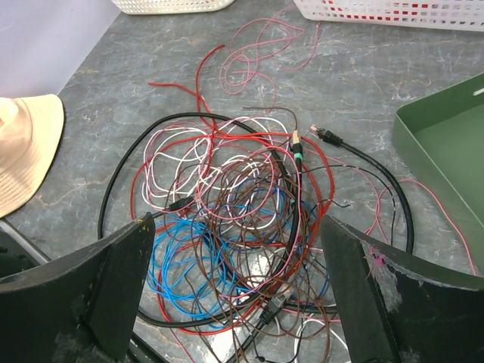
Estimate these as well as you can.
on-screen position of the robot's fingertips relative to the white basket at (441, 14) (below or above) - below
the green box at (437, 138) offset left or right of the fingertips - right by 22.3cm
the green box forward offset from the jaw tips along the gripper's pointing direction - 16.7cm
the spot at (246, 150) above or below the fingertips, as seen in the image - above
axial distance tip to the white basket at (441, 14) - 29.0cm
